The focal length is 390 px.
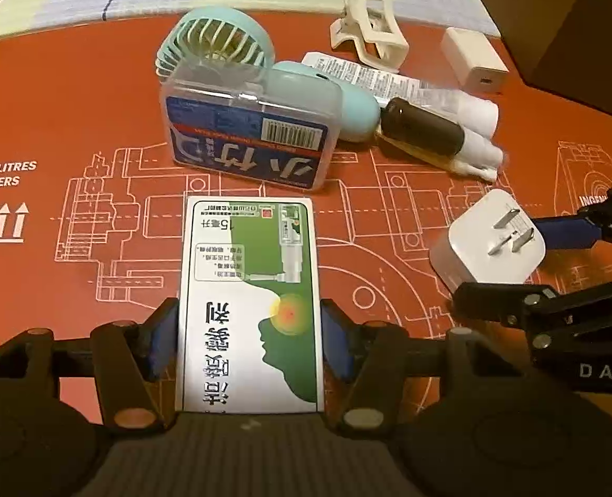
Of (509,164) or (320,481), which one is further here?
(509,164)

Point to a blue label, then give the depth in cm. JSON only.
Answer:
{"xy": [250, 129], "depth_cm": 17.0}

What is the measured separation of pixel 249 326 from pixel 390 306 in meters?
0.086

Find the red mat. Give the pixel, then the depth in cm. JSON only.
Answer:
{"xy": [25, 114], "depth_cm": 20.3}

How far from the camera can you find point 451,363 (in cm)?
8.3

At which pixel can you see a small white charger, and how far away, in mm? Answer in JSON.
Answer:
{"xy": [474, 59], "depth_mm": 254}

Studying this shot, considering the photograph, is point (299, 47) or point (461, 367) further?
point (299, 47)

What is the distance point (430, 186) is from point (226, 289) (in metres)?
0.146

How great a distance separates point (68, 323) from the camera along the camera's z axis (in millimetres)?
161

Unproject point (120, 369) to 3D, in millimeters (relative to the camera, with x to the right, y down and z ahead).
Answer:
(-39, 27, 76)

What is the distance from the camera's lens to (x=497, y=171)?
242 millimetres

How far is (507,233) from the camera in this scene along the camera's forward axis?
0.182m

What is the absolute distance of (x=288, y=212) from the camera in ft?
0.509

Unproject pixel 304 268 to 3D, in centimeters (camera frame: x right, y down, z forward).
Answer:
(-0.1, 0.7, 14.5)

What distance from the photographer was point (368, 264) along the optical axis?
7.88 inches

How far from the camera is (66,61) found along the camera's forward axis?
8.91 inches

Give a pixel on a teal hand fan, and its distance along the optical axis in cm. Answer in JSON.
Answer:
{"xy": [218, 41], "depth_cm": 17.4}

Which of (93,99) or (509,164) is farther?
(509,164)

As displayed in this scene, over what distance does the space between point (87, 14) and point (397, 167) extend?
27.7 centimetres

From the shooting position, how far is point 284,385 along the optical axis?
12.6 centimetres

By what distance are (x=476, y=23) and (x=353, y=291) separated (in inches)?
12.23
